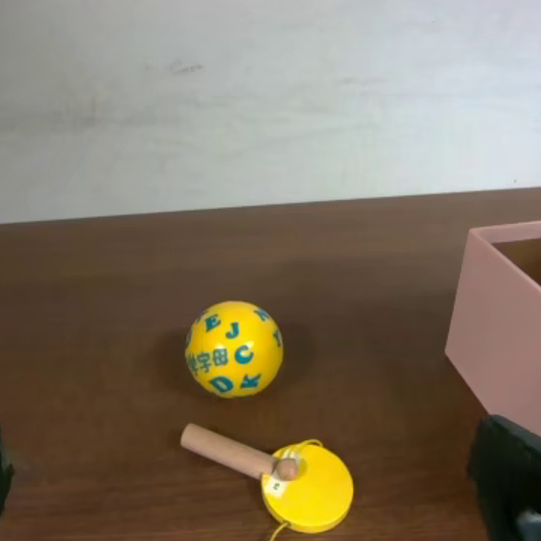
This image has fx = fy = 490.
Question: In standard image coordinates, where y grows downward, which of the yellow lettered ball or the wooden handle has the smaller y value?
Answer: the yellow lettered ball

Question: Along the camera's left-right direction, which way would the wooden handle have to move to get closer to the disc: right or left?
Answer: right

